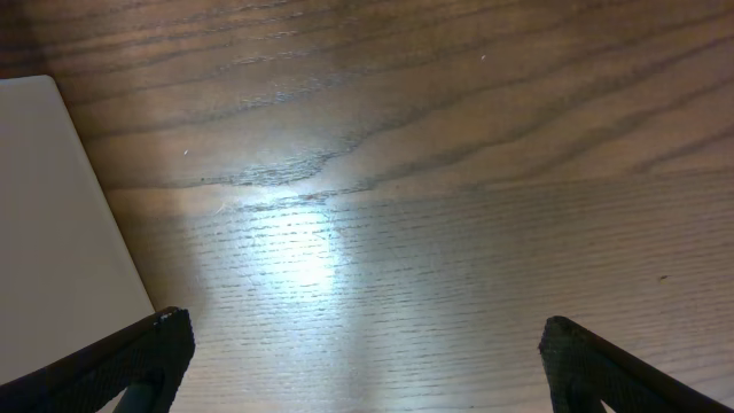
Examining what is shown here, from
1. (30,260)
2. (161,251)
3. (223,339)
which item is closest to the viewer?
(30,260)

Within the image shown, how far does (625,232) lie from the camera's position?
188 millimetres

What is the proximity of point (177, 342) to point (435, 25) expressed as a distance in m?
0.141

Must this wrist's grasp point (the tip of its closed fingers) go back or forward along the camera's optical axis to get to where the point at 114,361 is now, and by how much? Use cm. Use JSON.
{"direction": "back", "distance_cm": 2.6}

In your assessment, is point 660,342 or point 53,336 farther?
point 660,342

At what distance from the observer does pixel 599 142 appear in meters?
0.167

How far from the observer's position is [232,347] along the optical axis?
0.234m

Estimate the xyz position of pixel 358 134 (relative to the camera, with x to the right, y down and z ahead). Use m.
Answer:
(-0.002, -0.032, 0.170)

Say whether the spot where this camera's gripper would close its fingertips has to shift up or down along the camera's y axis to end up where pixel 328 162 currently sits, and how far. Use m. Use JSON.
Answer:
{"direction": "up", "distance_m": 0.055}

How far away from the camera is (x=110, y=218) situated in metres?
0.191

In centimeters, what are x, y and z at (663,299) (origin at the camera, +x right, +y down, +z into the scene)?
(16.8, 5.3, 20.7)

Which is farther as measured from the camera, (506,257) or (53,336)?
(506,257)

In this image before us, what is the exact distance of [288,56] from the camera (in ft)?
0.511

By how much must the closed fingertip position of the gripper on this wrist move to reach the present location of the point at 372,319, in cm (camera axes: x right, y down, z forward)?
(0.5, 3.3, 12.5)

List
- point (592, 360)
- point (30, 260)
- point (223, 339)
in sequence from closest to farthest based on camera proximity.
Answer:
point (592, 360)
point (30, 260)
point (223, 339)

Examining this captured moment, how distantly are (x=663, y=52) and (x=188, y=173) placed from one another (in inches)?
8.47

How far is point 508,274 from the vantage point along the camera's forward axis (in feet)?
0.663

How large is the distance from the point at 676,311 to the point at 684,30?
15.3 centimetres

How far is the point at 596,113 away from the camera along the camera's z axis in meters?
0.162

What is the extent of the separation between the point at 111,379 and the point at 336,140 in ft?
0.411

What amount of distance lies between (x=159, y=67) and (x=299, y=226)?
0.313 ft

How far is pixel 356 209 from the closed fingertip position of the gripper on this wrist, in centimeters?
9.8

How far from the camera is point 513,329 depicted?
0.220m

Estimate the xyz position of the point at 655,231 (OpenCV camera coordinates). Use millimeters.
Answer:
(148, 13, 187)

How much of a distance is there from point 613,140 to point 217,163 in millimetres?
184

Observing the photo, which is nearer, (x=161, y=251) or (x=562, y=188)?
(x=562, y=188)

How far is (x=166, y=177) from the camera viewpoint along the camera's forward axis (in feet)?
0.600
